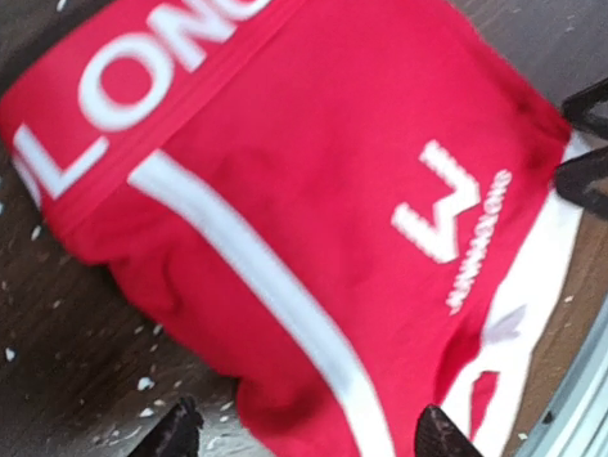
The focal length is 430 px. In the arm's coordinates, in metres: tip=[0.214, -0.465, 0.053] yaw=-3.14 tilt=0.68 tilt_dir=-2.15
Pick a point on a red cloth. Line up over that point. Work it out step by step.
Red cloth: pixel (324, 158)
Going straight down, the gripper lands at: (272, 394)
Gap right in the picture ≈ 0.014 m
Gap up in the picture ≈ 0.069 m
Picture right, in the arm's axes = (cos(yaw), sin(yaw)) = (cos(-3.14), sin(-3.14)) = (-1.000, -0.002)
Picture up, in the arm's axes = (-sin(yaw), cos(yaw)) = (0.002, -1.000)
Move = gap right * picture right + gap up * picture up = 0.014 * (-1.000, -0.002) + 0.069 * (0.002, -1.000) = (-0.014, -0.069) m
Target = tip + move = (0.214, -0.465) + (-0.014, -0.069) = (0.200, -0.534) m
Length of the move = sqrt((-0.014)^2 + (-0.069)^2) = 0.070 m
Lined up before the move (within 0.02 m)? 0.070 >= 0.02, so no
